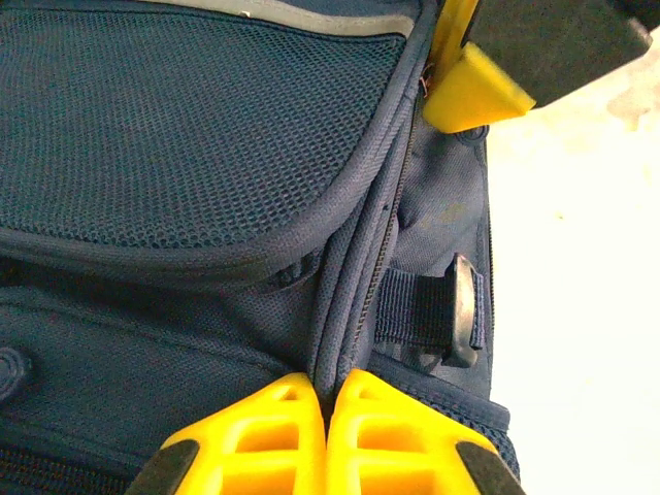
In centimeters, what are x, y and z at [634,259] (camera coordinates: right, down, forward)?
(18.1, 0.5, 23.3)

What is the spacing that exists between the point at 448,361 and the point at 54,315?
11.0cm

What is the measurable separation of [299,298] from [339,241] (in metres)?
0.017

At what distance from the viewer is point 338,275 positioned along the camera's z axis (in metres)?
0.091

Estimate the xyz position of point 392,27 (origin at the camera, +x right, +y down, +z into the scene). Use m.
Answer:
(0.022, -0.070, 0.125)

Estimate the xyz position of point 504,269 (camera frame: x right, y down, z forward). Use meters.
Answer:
(0.103, 0.011, 0.229)

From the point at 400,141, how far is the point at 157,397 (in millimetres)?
90

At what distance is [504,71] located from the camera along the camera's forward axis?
0.129 m

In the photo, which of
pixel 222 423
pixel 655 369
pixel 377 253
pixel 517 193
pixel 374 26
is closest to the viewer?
pixel 222 423

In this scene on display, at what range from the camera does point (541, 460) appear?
184 mm

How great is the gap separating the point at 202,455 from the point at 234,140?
7.0cm

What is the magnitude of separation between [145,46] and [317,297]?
10.1 cm

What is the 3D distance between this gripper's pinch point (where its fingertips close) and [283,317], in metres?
0.022

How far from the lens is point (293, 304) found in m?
0.097

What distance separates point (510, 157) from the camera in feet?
0.874

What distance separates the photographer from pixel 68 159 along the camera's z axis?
10.2cm

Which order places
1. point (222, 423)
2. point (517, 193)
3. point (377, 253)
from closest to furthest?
point (222, 423)
point (377, 253)
point (517, 193)

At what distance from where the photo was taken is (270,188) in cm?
8.9

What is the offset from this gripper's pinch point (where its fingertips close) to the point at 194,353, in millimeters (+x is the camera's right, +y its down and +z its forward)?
(-34, -8, 11)

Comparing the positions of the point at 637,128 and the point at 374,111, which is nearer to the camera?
the point at 374,111

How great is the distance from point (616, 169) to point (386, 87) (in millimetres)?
237

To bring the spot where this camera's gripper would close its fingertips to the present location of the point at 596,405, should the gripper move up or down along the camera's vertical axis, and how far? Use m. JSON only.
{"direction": "down", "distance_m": 0.041}

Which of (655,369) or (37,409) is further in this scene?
(655,369)

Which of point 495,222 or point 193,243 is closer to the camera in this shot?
point 193,243

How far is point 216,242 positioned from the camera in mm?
83

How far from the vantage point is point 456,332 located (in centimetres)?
11.0

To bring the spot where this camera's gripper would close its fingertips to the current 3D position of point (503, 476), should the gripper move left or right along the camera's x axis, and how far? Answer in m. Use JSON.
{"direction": "right", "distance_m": 0.024}
